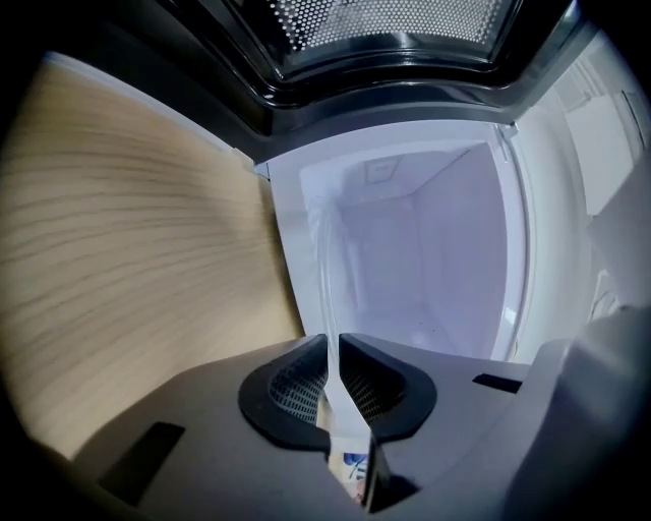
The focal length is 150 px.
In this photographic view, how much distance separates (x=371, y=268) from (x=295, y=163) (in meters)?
0.311

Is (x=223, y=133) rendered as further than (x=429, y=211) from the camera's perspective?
No

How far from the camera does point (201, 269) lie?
77 millimetres

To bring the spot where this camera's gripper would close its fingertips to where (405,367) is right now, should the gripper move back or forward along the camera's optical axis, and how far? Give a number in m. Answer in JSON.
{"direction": "back", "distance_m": 0.053}

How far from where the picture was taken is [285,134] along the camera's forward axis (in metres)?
0.090

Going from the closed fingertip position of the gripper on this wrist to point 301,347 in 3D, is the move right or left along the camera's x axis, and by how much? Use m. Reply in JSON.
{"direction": "left", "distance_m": 0.024}

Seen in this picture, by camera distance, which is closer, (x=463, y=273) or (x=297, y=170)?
(x=297, y=170)

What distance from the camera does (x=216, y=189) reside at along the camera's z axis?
9.1 cm

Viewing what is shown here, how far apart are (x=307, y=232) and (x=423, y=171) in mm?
205

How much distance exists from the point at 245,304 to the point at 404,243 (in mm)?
347

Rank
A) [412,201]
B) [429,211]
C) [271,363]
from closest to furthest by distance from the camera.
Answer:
[271,363] → [429,211] → [412,201]

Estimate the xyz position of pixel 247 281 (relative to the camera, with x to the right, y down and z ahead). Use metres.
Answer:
(-0.063, 0.017, 0.111)

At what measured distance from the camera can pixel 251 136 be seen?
8.3 centimetres

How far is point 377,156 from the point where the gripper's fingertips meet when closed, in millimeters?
149

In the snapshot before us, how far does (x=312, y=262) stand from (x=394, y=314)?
0.314 metres

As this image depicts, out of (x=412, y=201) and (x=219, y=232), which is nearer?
(x=219, y=232)

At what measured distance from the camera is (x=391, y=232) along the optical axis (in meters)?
0.348

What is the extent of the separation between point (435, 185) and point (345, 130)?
194mm

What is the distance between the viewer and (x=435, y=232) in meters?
0.249

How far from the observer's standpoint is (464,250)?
0.171 metres

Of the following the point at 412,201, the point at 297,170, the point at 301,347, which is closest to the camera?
the point at 301,347

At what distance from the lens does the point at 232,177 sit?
0.105 meters

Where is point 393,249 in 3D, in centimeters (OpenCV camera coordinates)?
(15.6, -2.2, 35.3)

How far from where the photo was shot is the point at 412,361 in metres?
0.060

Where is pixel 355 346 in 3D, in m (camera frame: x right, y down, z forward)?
(0.016, 0.053, 0.085)

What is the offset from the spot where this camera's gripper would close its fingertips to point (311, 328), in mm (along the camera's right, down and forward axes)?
(-25, 16, 35)

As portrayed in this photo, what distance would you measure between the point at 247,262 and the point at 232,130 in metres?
0.095
